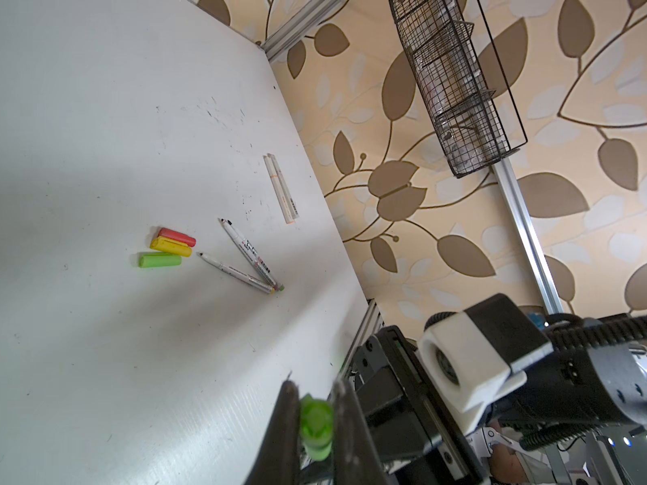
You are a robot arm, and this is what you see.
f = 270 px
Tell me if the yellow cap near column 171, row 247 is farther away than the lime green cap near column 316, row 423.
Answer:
yes
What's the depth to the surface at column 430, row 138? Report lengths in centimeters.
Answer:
I'd say 67.9cm.
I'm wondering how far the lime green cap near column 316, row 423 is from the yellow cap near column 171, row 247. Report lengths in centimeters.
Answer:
Looks like 27.4cm.
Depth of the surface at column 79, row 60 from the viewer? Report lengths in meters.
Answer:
Close to 0.280m.
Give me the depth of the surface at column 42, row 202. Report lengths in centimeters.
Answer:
Its depth is about 21.6cm.
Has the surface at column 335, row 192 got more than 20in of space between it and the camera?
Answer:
yes
